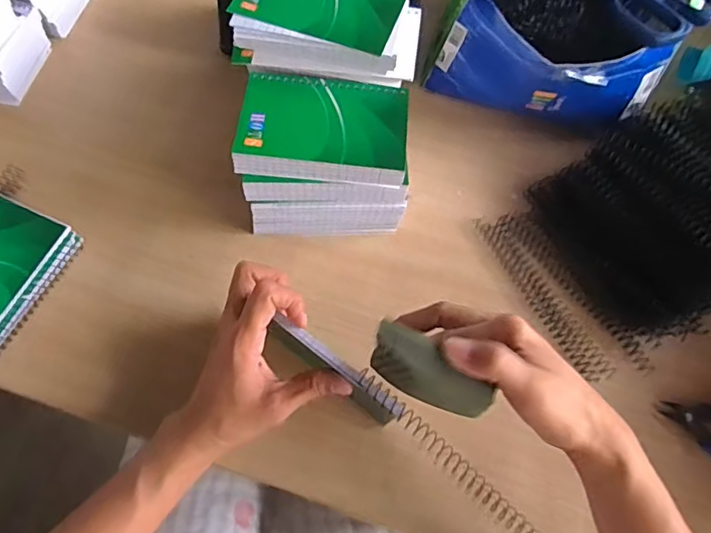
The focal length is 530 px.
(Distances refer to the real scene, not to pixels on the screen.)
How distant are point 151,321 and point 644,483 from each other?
36.3 centimetres

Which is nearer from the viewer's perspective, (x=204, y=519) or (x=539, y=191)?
(x=539, y=191)

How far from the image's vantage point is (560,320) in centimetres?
46.9

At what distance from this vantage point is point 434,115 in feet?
1.81

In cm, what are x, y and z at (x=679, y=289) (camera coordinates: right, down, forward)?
(26.4, 1.5, 45.3)

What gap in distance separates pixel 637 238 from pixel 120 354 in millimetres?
443

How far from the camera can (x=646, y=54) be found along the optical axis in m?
0.42

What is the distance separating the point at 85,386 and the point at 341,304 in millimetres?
215

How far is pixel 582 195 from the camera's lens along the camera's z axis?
481 millimetres

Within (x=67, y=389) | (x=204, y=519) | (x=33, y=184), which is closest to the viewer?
(x=67, y=389)

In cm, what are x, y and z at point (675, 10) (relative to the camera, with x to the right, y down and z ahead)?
(25.8, -20.9, 41.5)

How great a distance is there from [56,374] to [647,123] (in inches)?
21.18

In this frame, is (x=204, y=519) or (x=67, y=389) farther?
(x=204, y=519)

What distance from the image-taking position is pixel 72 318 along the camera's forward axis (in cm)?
44.5

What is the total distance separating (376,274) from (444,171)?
133mm

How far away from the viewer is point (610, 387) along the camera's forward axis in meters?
0.45

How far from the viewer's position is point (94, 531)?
352 mm

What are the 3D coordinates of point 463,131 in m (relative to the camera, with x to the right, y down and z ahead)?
(0.113, -0.145, 0.548)

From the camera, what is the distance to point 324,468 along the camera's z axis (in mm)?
436

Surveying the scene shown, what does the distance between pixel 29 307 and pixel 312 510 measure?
0.34 metres

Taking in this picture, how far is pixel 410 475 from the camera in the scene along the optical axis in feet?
1.36

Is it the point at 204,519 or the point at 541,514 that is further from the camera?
the point at 204,519

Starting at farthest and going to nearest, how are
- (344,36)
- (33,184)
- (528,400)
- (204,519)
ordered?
(204,519), (33,184), (344,36), (528,400)
